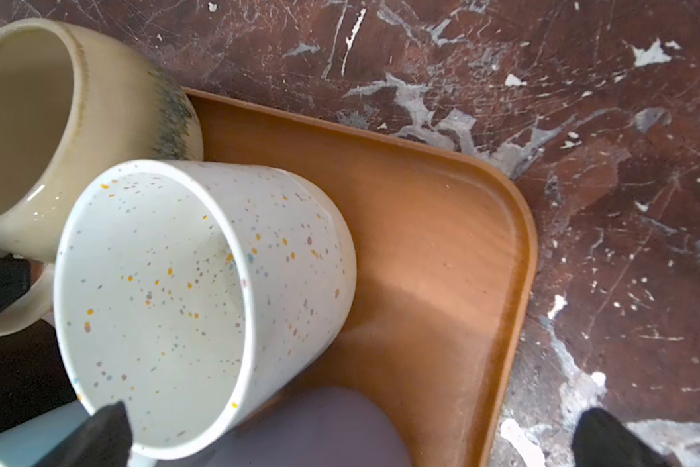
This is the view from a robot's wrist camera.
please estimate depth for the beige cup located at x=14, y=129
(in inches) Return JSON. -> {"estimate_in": 8.5}
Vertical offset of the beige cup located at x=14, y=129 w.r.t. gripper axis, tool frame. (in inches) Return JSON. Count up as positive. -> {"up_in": 0.3}
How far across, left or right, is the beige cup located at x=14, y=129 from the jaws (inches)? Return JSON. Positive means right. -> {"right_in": -6.2}
